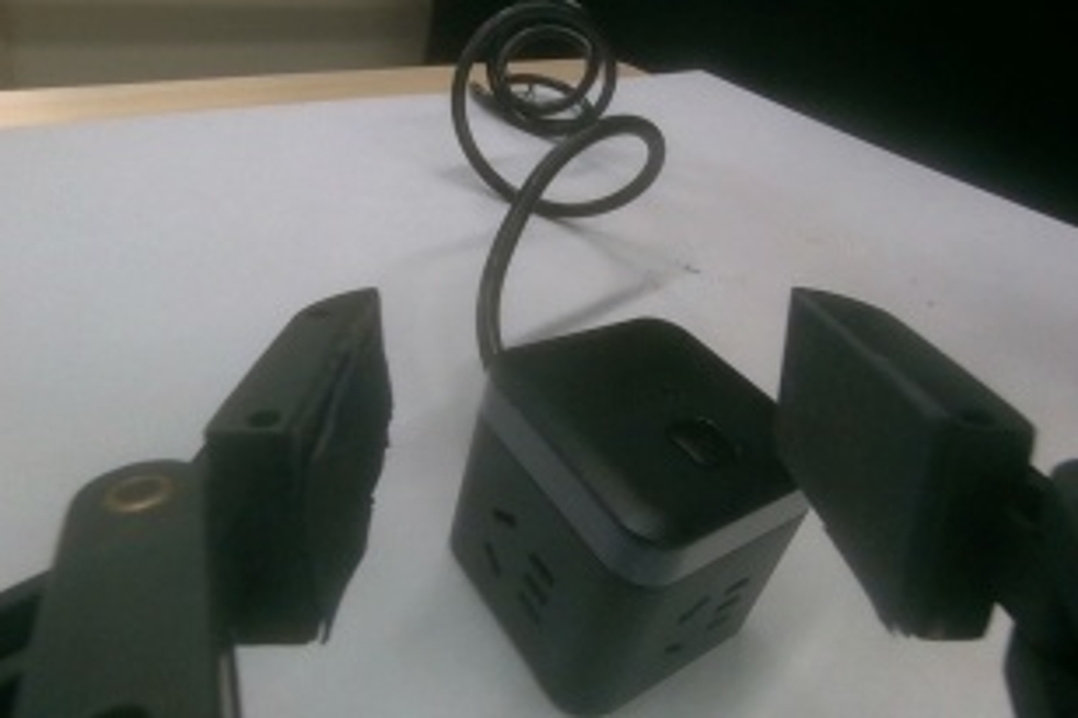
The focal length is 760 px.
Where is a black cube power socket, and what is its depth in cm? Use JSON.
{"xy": [631, 502], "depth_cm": 13.6}
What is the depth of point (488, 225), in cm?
34.6
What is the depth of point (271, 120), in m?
0.393
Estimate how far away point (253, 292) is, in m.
0.267
